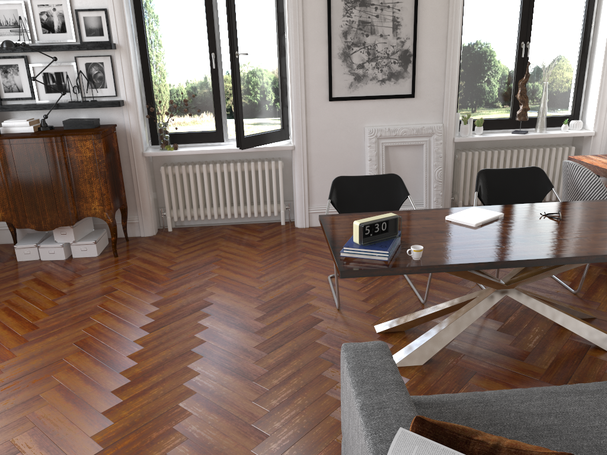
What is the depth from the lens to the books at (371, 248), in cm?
293.0
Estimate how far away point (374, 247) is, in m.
2.927
